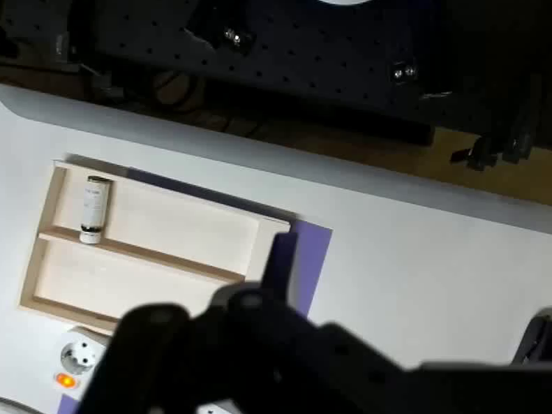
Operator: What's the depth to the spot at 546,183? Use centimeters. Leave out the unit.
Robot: 129.3
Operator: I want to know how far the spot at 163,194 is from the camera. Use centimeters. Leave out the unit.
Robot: 63.9
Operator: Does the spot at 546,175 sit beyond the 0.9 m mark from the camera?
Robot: yes
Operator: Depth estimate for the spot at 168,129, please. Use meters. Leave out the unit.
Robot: 0.639
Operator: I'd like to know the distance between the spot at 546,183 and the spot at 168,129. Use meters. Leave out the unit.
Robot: 1.073
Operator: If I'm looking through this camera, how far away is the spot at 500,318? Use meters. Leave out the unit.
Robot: 0.609
